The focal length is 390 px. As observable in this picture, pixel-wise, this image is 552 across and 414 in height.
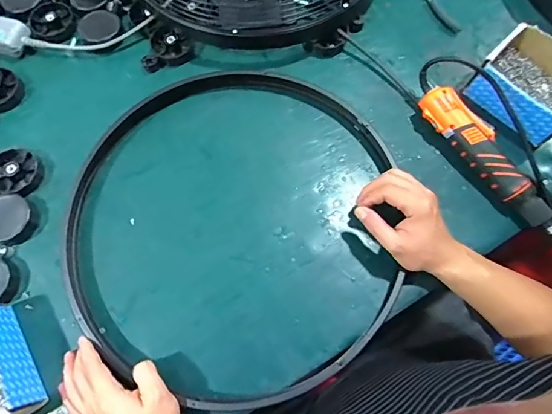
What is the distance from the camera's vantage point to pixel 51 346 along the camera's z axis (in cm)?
49.3

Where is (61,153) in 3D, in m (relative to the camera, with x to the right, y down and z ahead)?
(-0.314, -0.079, 0.569)

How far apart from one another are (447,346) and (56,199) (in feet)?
2.098

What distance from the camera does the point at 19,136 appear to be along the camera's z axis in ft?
1.863

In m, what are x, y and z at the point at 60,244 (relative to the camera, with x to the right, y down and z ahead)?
(-0.291, 0.050, 0.530)

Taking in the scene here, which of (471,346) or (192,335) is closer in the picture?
(192,335)

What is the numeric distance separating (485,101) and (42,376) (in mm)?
682

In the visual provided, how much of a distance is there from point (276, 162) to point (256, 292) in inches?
7.38

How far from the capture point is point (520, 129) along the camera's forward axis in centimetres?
52.9

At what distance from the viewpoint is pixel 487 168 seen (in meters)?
0.504

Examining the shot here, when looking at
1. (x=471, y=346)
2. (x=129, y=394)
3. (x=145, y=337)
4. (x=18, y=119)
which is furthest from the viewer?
(x=471, y=346)

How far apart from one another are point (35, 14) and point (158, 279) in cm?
47.9

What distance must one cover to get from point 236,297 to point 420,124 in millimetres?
354

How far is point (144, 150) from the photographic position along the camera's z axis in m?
0.562

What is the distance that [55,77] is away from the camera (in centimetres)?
60.6

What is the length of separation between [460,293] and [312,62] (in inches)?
15.63

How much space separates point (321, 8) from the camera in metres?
0.615

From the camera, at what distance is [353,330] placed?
1.609ft

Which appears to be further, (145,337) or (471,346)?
(471,346)

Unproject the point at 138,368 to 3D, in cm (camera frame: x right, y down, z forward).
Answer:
(-15.2, 17.9, 44.2)

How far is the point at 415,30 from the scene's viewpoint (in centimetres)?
62.5

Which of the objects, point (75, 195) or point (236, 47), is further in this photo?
point (236, 47)

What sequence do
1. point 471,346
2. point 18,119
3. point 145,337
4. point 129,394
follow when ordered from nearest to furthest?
point 129,394 → point 145,337 → point 18,119 → point 471,346
